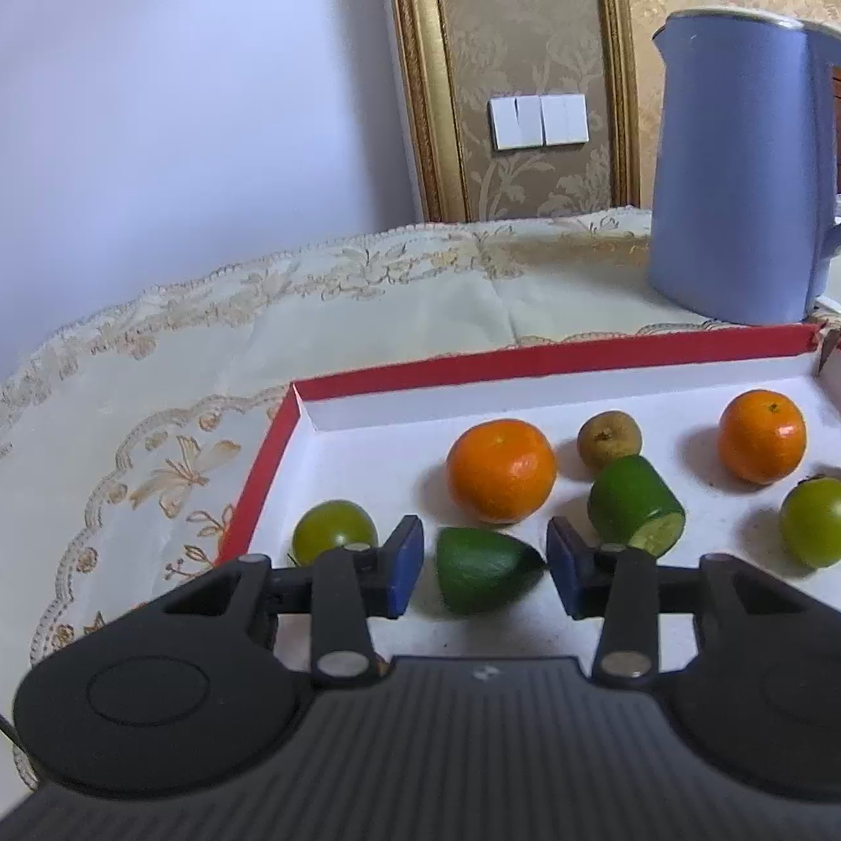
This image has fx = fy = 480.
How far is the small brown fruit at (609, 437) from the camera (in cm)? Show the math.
True size ≈ 2.9 cm
Edges: (579, 453), (637, 424)
Size in the image = √((637 − 579)² + (453 − 424)²) = 65 px
Distance = focal length × true size ÷ size in the image = 480 × 2.9 ÷ 65 = 21.4 cm
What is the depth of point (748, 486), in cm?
19.9
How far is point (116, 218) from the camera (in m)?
0.643
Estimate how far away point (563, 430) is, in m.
0.242
